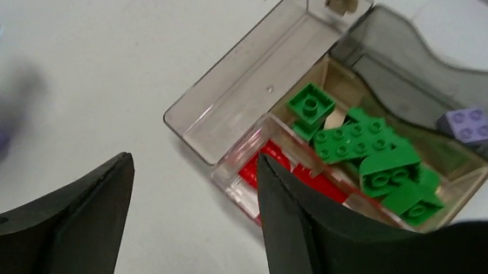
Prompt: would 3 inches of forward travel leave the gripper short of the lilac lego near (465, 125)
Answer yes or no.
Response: Yes

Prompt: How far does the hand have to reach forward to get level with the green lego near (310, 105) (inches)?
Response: 5.4 inches

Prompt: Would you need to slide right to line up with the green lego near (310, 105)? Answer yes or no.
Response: Yes

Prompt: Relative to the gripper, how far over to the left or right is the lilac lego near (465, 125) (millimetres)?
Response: 241 millimetres right

